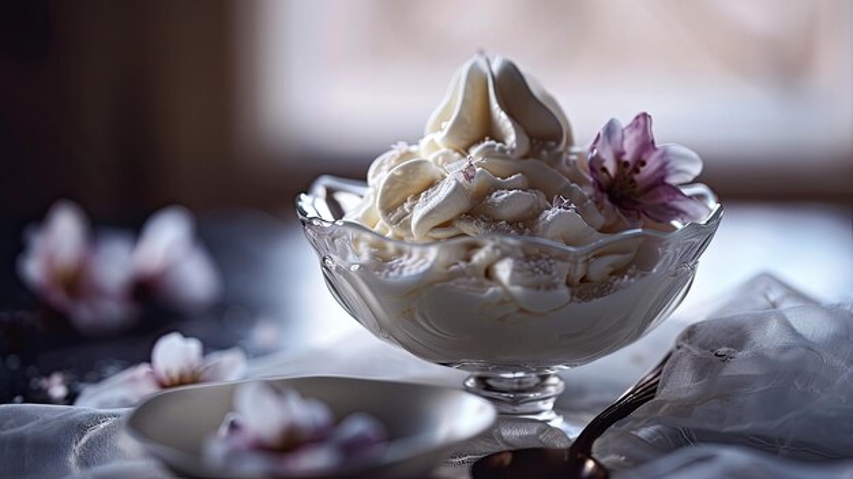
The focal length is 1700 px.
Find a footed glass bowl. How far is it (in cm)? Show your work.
Position in the image: (506, 295)
Opposite edges: (326, 279), (673, 307)
Size in pixels = sqrt((673 - 326)^2 + (307 - 279)^2) = 348 px
Physical size: about 9.6 cm
Depth = focal length * physical size / size in pixels = 1700 * 9.6 / 348 = 46.9 cm
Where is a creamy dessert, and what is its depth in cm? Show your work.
Position in the image: (519, 231)
Opposite edges: (319, 251), (716, 214)
Size in pixels = sqrt((716 - 319)^2 + (251 - 214)^2) = 399 px
Physical size: about 11.1 cm
Depth = focal length * physical size / size in pixels = 1700 * 11.1 / 399 = 47.3 cm
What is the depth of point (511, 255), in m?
0.456
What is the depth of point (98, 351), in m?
0.587
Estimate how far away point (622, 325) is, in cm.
47.5
